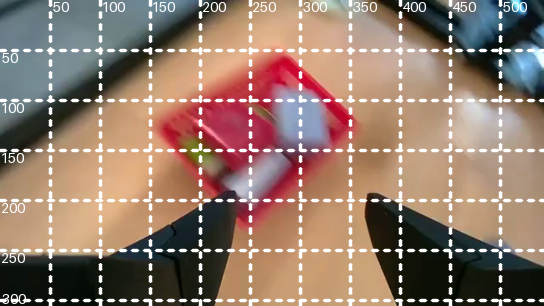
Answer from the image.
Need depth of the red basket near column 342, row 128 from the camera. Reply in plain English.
From the viewpoint of this photo, the red basket near column 342, row 128 is 27.7 cm away.

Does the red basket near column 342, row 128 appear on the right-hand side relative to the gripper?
yes

